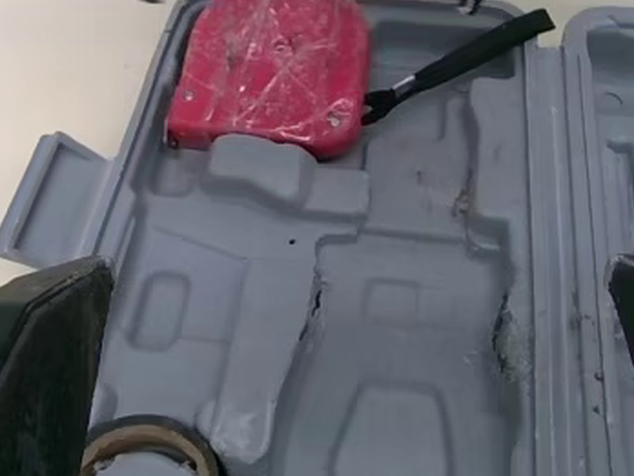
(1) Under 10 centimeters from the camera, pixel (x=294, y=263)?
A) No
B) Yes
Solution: A
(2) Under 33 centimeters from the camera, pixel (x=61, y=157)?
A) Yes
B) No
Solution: A
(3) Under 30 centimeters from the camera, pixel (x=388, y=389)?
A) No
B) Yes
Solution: B
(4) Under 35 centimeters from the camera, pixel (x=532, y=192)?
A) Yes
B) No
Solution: A
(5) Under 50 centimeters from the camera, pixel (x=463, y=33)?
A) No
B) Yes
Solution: B
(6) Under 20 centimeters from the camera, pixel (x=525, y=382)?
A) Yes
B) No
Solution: A
